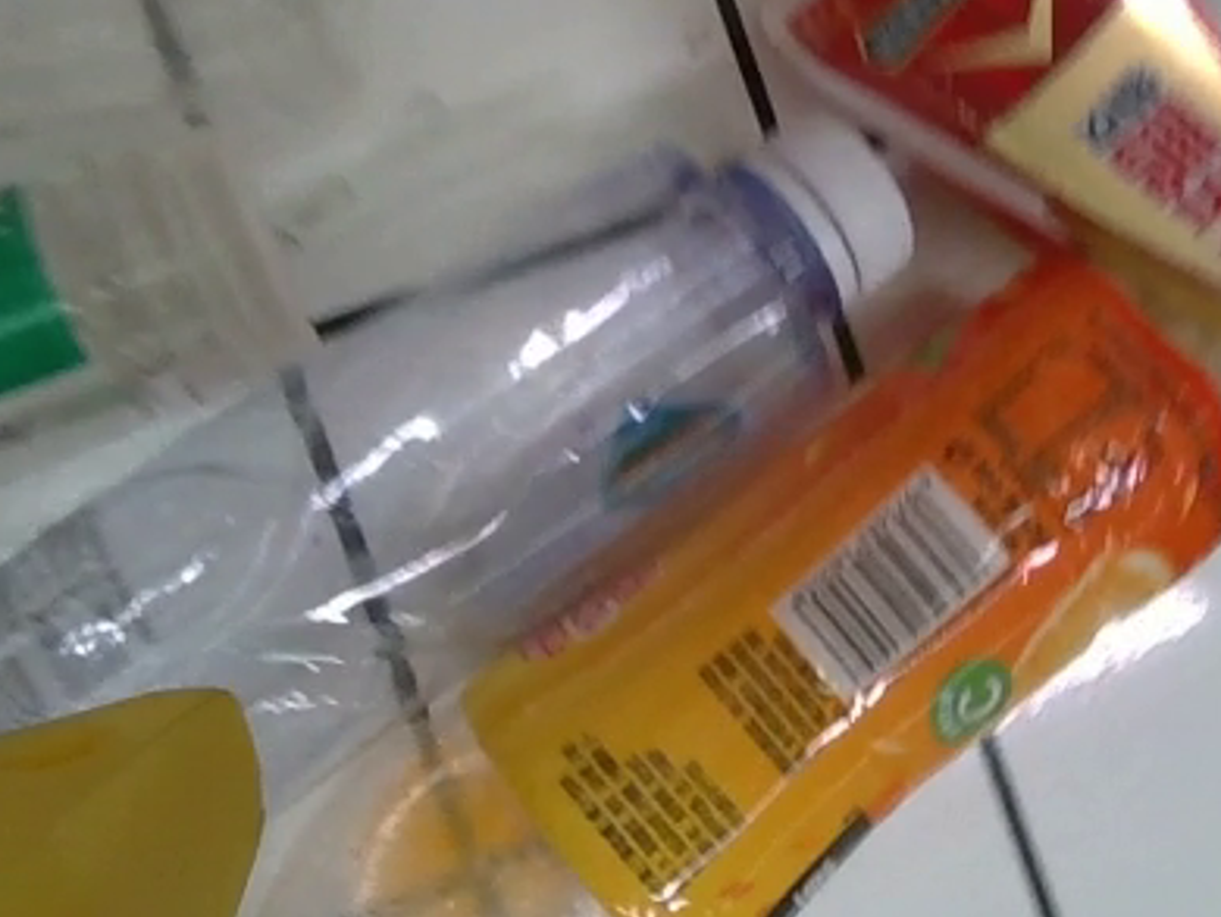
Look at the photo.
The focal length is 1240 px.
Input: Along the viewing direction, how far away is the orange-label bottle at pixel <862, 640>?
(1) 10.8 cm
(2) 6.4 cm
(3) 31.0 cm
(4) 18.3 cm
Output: (4) 18.3 cm
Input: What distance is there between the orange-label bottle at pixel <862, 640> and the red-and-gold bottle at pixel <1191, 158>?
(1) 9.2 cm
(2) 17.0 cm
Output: (1) 9.2 cm
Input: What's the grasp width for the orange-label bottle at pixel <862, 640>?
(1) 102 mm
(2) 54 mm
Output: (2) 54 mm
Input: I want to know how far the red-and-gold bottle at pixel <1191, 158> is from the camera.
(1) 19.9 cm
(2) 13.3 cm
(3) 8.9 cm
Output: (1) 19.9 cm
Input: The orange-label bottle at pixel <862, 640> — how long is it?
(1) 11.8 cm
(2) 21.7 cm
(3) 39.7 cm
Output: (1) 11.8 cm
